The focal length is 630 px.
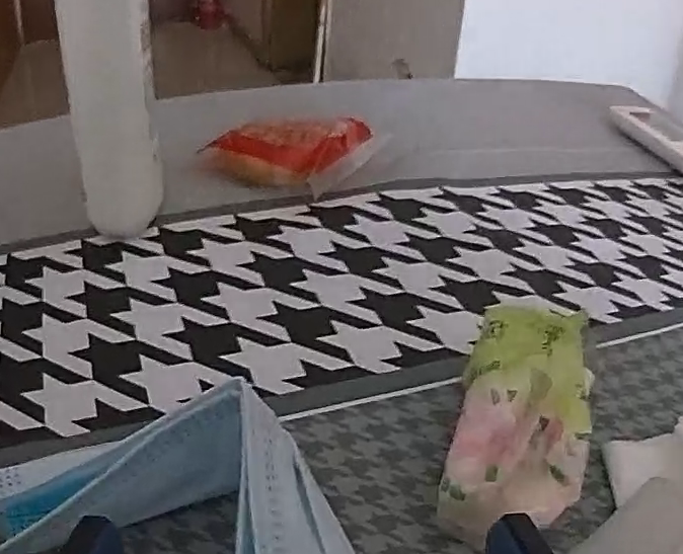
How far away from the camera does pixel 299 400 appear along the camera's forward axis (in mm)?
199

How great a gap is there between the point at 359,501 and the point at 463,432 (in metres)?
0.04

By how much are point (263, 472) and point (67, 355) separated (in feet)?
0.36

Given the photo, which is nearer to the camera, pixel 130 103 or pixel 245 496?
pixel 245 496

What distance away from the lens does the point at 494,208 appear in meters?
0.31

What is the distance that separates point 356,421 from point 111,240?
5.63 inches

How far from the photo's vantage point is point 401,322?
0.23 metres

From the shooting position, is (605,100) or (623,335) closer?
(623,335)

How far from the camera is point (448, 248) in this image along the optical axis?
277 millimetres

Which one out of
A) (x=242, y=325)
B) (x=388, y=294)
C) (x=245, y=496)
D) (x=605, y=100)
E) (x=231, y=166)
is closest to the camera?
(x=245, y=496)

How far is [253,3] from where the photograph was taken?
2690 mm

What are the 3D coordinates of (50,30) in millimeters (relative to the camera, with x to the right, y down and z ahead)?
(-1623, -1465, 3108)

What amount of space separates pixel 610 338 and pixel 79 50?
0.781ft

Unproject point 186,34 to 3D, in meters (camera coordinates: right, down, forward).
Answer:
(-0.815, -1.342, 3.160)

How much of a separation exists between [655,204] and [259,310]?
25.4 cm

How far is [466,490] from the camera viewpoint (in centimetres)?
15.0

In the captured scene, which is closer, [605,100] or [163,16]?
[605,100]

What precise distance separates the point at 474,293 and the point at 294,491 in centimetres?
13.6

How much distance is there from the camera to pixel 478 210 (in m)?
0.31

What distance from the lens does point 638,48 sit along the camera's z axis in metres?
1.41

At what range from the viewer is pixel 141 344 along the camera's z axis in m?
0.21

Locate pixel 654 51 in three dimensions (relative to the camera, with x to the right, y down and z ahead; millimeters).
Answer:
(822, -616, 1426)

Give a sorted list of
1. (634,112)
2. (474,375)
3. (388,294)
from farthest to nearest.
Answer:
(634,112), (388,294), (474,375)
